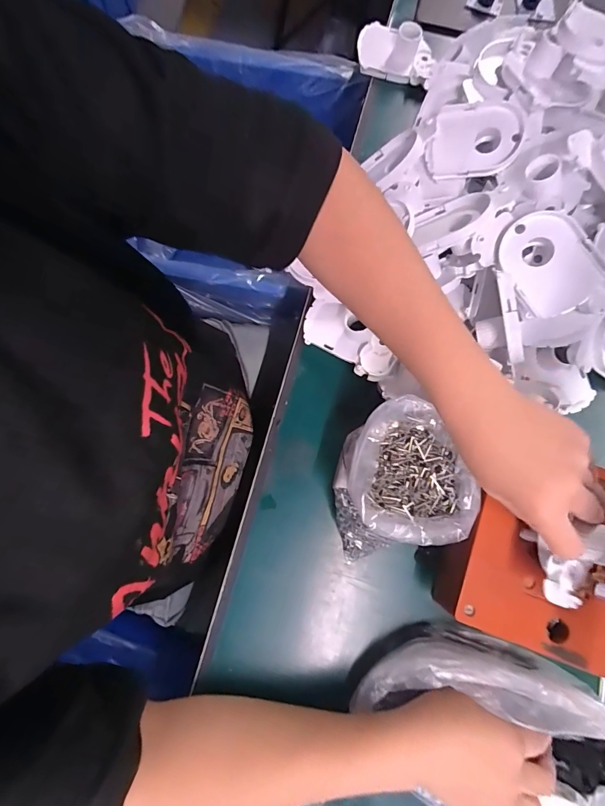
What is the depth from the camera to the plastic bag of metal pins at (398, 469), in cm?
33.6
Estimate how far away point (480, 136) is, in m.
0.368
